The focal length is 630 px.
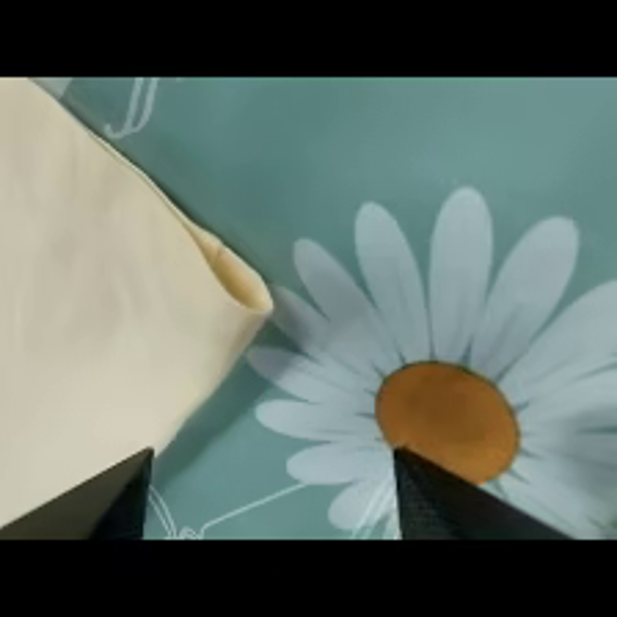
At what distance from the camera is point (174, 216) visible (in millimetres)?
187

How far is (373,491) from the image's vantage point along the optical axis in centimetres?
19.8

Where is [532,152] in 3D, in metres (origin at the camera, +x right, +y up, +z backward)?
(0.056, 0.040, -0.134)

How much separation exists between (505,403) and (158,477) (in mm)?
145

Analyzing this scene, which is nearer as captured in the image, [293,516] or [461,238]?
[461,238]

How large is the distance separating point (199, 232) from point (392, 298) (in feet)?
0.197

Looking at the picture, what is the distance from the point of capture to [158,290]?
0.204m

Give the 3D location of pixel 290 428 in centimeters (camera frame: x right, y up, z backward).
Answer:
(0.7, -2.7, -20.3)

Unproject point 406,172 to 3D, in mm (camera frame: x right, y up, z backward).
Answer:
(33, 40, -148)

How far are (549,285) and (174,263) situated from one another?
4.17 inches

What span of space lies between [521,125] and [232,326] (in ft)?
0.315

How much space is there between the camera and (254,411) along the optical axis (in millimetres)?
208

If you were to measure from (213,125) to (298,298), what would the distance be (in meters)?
0.052

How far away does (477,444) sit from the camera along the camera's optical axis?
171 mm

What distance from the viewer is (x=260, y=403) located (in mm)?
205

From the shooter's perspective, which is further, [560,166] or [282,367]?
[282,367]

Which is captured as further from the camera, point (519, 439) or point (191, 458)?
point (191, 458)

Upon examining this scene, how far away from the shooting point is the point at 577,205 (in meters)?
0.135

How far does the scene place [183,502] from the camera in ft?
0.811

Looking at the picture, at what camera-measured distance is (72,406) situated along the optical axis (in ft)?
0.862

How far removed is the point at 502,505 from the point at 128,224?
0.135 metres
